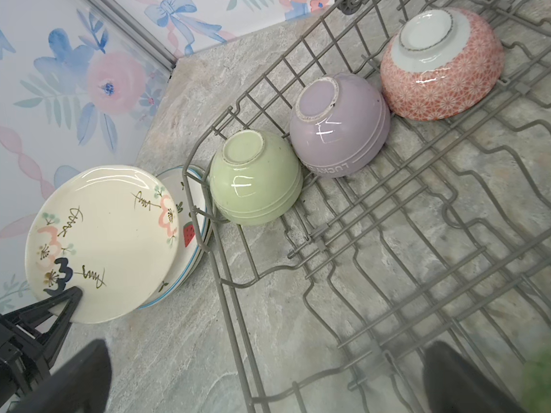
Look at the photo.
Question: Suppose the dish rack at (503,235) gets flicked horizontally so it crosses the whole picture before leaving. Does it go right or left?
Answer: left

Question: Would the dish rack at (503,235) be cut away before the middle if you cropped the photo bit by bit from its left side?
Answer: no

